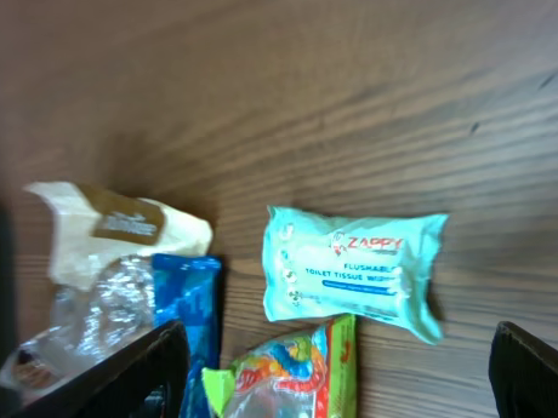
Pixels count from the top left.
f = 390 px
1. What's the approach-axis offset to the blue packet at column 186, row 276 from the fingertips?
187 millimetres
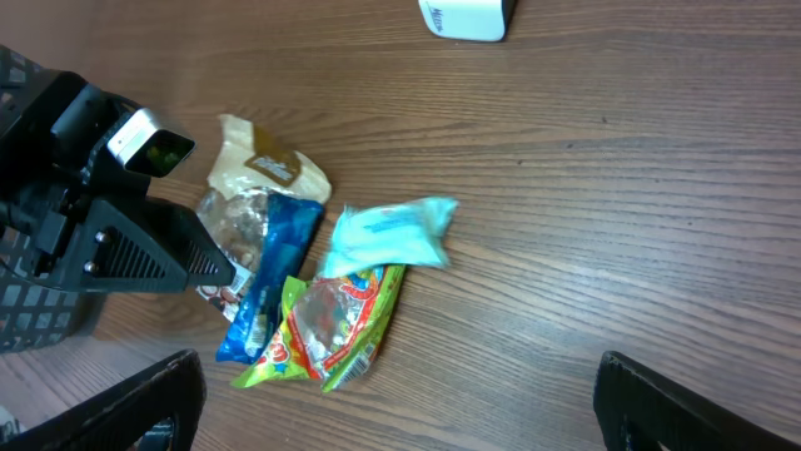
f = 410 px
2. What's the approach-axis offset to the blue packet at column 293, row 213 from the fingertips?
340 millimetres
